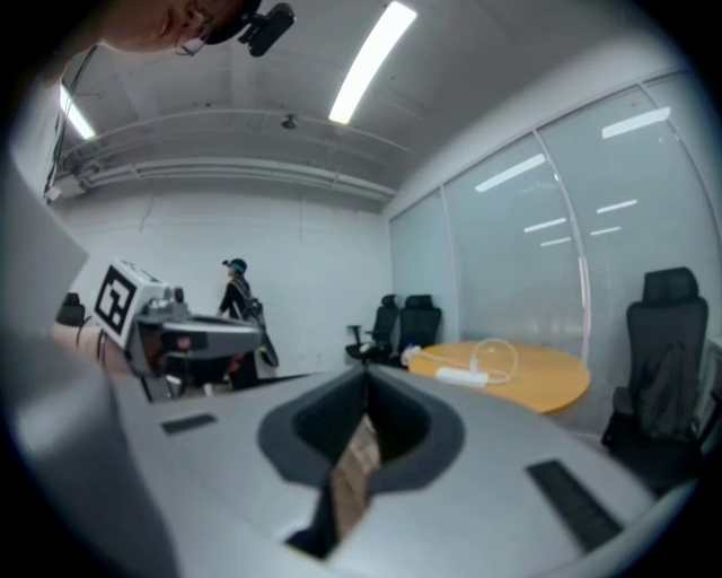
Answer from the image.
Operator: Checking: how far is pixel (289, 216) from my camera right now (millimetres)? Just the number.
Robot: 2189
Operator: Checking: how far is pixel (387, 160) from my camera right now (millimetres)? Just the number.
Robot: 2318
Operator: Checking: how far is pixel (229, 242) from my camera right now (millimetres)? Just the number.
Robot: 1835
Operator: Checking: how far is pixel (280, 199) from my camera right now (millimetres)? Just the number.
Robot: 2149
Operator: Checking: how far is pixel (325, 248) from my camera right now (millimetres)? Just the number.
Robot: 2365
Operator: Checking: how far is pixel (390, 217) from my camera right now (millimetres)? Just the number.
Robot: 2494
